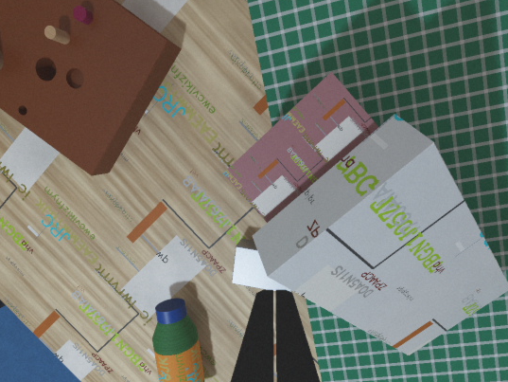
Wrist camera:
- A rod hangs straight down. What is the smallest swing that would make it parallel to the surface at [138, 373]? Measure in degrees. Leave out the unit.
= 90
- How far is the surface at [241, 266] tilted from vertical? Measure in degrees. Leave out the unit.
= 90
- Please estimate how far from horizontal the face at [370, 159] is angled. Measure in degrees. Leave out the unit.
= 53
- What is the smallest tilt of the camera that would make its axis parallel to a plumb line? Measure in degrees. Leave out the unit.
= 14
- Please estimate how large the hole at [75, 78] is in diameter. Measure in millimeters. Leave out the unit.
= 18
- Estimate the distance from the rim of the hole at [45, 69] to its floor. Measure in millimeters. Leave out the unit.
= 18
